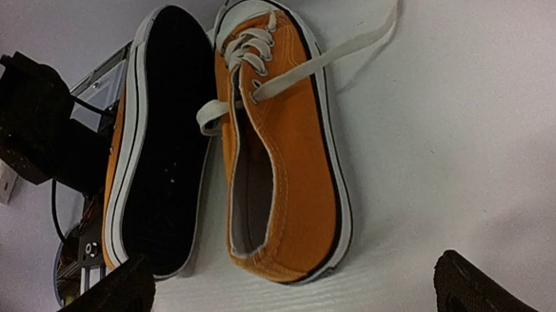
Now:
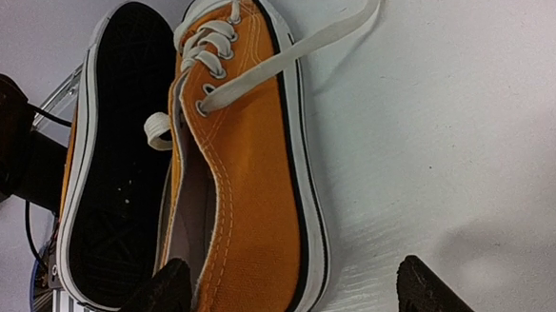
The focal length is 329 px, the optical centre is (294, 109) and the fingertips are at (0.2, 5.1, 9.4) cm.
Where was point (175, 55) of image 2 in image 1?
[214, 55]
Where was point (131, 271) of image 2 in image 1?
[174, 243]
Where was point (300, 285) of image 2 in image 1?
[336, 237]
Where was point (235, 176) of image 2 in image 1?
[285, 150]
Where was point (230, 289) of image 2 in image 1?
[291, 234]
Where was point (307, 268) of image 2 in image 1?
[341, 224]
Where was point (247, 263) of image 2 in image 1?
[301, 214]
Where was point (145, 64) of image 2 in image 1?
[185, 61]
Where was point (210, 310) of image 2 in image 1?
[277, 250]
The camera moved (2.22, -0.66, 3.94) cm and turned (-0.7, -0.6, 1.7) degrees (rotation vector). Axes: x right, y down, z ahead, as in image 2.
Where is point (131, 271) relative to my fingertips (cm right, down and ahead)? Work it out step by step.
Same point in image 1: (174, 243)
Lens distortion: too large to triangulate
Depth by eye ≈ 17.3 cm
Right of the camera ≈ -10.3 cm
Down from the camera ≈ 10.3 cm
Offset = (right, down, depth) - fingertips = (-10.3, 10.3, 17.3) - (0.2, 5.1, 9.4) = (-10.5, 5.2, 7.9) cm
Between the fingers? no
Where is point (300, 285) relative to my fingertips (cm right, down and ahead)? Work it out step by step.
Same point in image 1: (336, 237)
Lens distortion: too large to triangulate
Depth by eye ≈ 12.5 cm
Right of the camera ≈ 0.2 cm
Down from the camera ≈ 7.5 cm
Offset = (right, down, depth) - fingertips = (0.2, 7.5, 12.5) - (0.2, 5.1, 9.4) = (0.0, 2.4, 3.1) cm
Between the fingers? no
